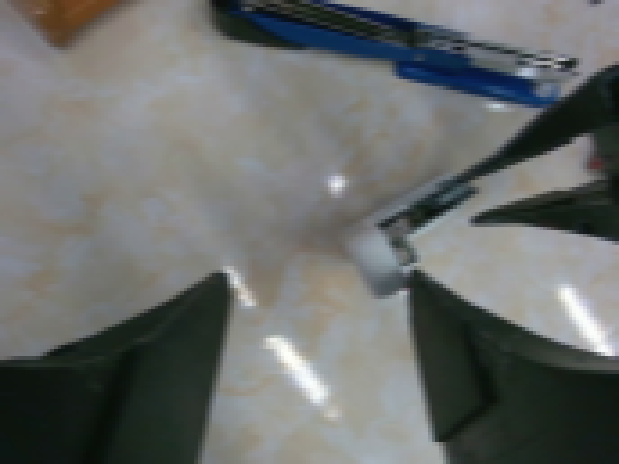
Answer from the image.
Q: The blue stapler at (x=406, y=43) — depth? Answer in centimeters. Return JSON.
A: {"value_cm": 26.7}
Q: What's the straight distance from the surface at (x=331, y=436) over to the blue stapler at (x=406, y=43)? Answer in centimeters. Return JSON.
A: {"value_cm": 27.6}
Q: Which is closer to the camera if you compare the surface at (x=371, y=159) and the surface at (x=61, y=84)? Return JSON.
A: {"value": "surface at (x=61, y=84)"}
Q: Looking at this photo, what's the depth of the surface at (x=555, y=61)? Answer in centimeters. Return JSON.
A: {"value_cm": 29.4}
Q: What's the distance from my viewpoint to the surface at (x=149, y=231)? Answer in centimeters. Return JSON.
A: {"value_cm": 23.0}
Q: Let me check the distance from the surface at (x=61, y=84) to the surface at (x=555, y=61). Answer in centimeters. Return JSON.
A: {"value_cm": 35.1}
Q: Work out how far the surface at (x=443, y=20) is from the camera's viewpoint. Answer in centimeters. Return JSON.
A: {"value_cm": 30.5}
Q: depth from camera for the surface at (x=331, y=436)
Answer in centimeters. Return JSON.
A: {"value_cm": 25.1}
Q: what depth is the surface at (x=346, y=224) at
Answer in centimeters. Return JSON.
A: {"value_cm": 26.6}
